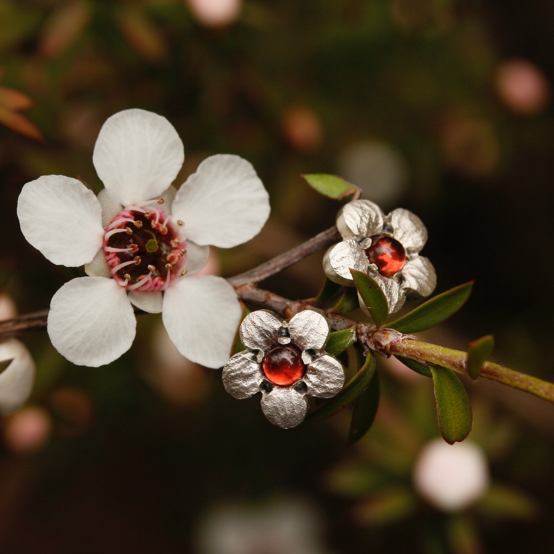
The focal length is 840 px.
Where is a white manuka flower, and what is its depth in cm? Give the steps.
Location: (143, 242)
Edge pixels: (106, 362), (174, 129)
Size in pixels = sqrt((174 - 106)^2 + (362 - 129)^2) = 243 px
True size: about 1.7 cm
Distance = focal length * true size / size in pixels = 840 * 1.7 / 243 = 5.9 cm
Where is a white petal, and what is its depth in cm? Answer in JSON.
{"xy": [138, 155], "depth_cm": 6.0}
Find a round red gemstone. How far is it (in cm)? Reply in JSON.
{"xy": [283, 364], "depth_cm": 5.5}
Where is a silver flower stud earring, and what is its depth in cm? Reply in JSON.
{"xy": [283, 364], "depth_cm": 5.5}
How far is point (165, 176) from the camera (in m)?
0.06
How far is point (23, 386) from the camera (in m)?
0.06
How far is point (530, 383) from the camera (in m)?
0.05
